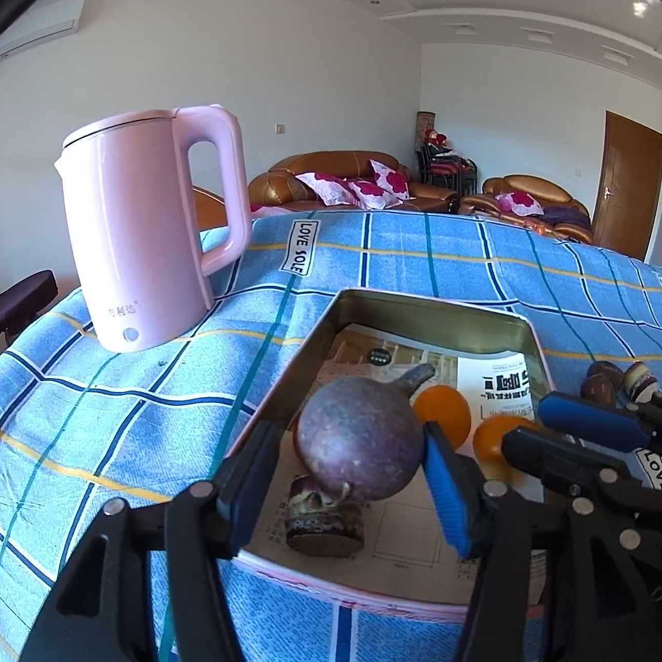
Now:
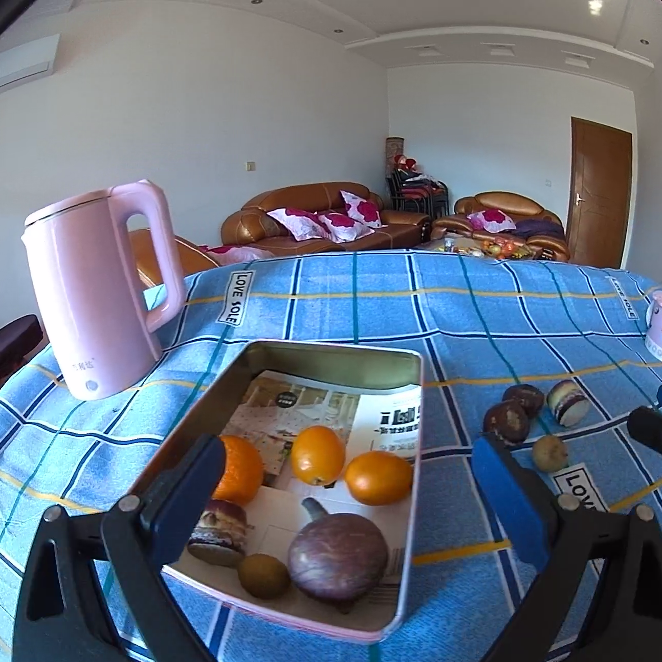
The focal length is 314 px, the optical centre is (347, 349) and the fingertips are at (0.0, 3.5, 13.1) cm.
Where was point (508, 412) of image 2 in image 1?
[602, 385]
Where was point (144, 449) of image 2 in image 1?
[210, 412]
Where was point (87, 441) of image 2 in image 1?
[127, 400]
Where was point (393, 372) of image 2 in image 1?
[494, 335]
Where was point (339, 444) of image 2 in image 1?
[465, 405]
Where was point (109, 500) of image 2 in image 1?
[166, 478]
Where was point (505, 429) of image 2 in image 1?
[602, 401]
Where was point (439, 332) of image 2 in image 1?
[518, 302]
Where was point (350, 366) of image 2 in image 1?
[448, 325]
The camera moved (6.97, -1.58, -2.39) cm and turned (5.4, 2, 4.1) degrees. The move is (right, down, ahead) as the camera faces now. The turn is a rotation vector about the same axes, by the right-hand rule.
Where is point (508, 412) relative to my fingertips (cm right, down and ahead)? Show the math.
Same point in image 1: (602, 385)
Lens distortion: too large to triangulate
Depth ~ 20.4 cm
Right of the camera ~ 11.7 cm
Down from the camera ~ 4.6 cm
Offset = (right, down, depth) - fingertips = (11.7, 4.6, 20.4) - (0.0, 3.5, 13.1) = (11.7, 1.1, 7.3) cm
Between the fingers? no
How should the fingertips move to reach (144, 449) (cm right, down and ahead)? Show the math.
Same point in image 1: (210, 412)
Lens distortion: too large to triangulate
Depth ~ 20.0 cm
Right of the camera ~ -16.1 cm
Down from the camera ~ 8.0 cm
Offset = (right, down, depth) - fingertips = (-16.1, 8.0, 20.0) - (0.0, 3.5, 13.1) = (-16.1, 4.5, 6.9) cm
Between the fingers? no
